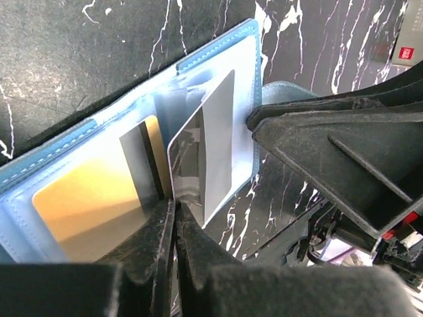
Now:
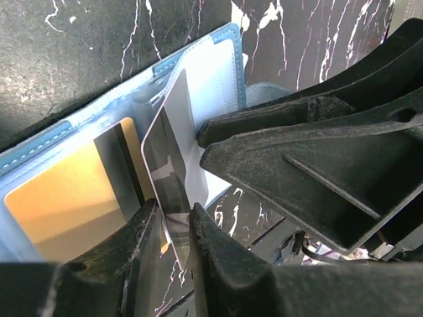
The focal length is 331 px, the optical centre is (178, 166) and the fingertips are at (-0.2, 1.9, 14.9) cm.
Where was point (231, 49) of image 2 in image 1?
[252, 44]
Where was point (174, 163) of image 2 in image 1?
[200, 161]
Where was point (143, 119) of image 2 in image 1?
[168, 115]
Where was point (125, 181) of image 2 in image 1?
[147, 181]
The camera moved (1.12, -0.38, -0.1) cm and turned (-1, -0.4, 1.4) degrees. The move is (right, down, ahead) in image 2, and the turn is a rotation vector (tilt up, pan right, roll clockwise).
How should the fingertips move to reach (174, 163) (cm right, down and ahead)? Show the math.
In image 1: (200, 161)
Lens distortion: small
Without the rotation = (200, 161) rotated by (1, 0.4, -1.4) degrees = (202, 155)
Disparity in x = 202 - 174 = 28 px
Pixels from centre = 202 - 178 = 24 px
Depth = (focal length · move right - pixels from centre · move ahead) / disparity = (331 · 1.12 - 24 · (-0.1)) / 28 = (370.72 - (-2.4)) / 28 = 373.12 / 28 = 13.3 cm
Right of the camera = (x - centre x) · depth / focal length = (174 - 178) · 13.3 / 331 = -0.2 cm
Down from the camera = (y - centre y) · depth / focal length = (163 - 166) · 13.3 / 331 = -0.1 cm
Offset = (right, down, depth) - fingertips = (-0.2, -0.1, 13.3) - (-0.2, 1.9, 14.9) = (0.0, -2.0, -1.6) cm
Would closing now pinch that exact spot? no
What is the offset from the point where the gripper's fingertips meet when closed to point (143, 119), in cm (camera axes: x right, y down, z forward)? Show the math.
In image 1: (168, 115)
Lens distortion: small
Without the rotation = (168, 115) rotated by (1, 0.4, -1.4) degrees = (169, 109)
Disparity in x = 169 - 143 = 26 px
Pixels from centre = 169 - 178 = -9 px
Depth = (focal length · move right - pixels from centre · move ahead) / disparity = (331 · 1.12 - (-9) · (-0.1)) / 26 = (370.72 - 0.9) / 26 = 369.82 / 26 = 14.2 cm
Right of the camera = (x - centre x) · depth / focal length = (143 - 178) · 14.2 / 331 = -1.5 cm
Down from the camera = (y - centre y) · depth / focal length = (119 - 166) · 14.2 / 331 = -2.0 cm
Offset = (right, down, depth) - fingertips = (-1.5, -2.0, 14.2) - (-0.2, 1.9, 14.9) = (-1.3, -3.9, -0.7) cm
Would closing now pinch that exact spot? no
